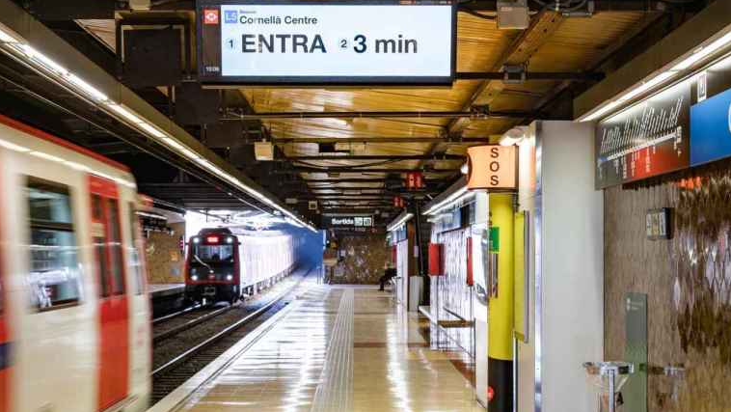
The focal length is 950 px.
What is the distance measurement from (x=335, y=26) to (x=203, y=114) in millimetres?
5498

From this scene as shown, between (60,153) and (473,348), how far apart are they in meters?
9.11

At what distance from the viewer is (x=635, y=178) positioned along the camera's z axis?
6.46m

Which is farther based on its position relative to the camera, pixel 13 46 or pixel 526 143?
pixel 526 143

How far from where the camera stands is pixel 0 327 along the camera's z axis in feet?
18.0

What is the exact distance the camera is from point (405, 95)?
37.2ft

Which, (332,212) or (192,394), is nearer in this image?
(192,394)

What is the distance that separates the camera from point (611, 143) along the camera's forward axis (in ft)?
23.1

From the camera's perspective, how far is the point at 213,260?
1252 inches

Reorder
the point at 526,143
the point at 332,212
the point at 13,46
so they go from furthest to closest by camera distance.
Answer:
the point at 332,212 → the point at 526,143 → the point at 13,46

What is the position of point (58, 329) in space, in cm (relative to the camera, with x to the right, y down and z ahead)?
(-212, 85, 656)

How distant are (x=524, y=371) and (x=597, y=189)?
5.32ft

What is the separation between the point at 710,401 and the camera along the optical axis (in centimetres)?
542

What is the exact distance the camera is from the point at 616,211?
7.15 metres

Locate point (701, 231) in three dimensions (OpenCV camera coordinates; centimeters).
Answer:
(197, 15, 561)

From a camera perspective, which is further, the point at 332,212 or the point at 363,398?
the point at 332,212

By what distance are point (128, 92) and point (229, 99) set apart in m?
3.95

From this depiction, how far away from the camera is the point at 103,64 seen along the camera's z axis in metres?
9.52

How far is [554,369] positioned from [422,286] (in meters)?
20.3

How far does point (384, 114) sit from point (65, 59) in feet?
18.8

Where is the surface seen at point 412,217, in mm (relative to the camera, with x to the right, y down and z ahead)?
(1367, 338, 27893)

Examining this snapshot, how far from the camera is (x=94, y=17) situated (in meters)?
6.34

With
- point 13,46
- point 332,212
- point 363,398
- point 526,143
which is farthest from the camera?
point 332,212
